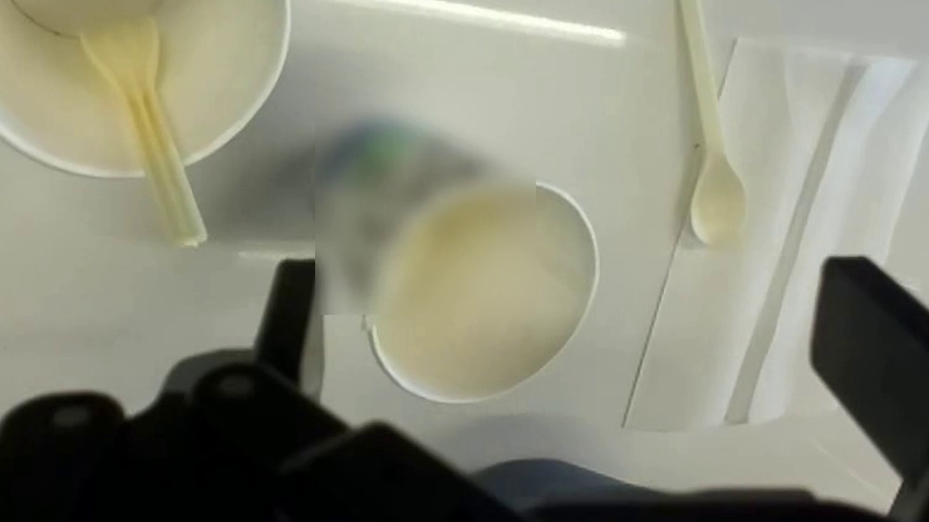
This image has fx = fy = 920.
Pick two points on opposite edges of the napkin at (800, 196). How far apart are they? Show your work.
Real size ≈ 23.6 cm
Endpoints: (734, 422), (843, 51)
Apparent size = √((843 - 734)² + (422 - 51)²) = 387 px
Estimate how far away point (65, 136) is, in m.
0.252
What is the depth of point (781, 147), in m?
0.499
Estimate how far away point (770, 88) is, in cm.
48.0
